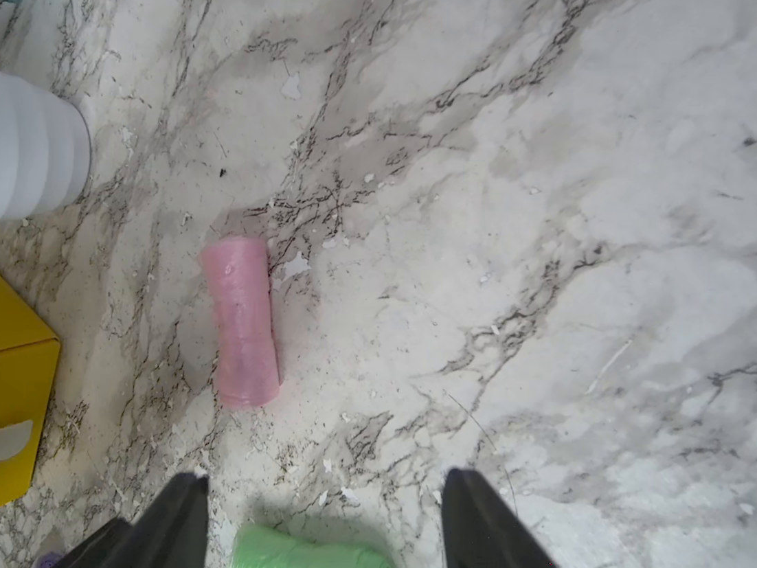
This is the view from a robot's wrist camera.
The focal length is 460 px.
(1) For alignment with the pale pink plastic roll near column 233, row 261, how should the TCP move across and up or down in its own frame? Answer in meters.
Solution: The gripper should go 0.052 m left and 0.054 m down.
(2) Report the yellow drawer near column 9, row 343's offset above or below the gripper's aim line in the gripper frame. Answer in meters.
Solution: For the arm to point straight at the yellow drawer near column 9, row 343, its up/down shift in gripper coordinates is 0.173 m down.
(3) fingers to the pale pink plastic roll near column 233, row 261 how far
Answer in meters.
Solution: That's about 0.207 m.
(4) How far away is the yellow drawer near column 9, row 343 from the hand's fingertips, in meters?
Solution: 0.419 m from the fingertips.
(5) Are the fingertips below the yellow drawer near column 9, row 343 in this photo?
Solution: Yes.
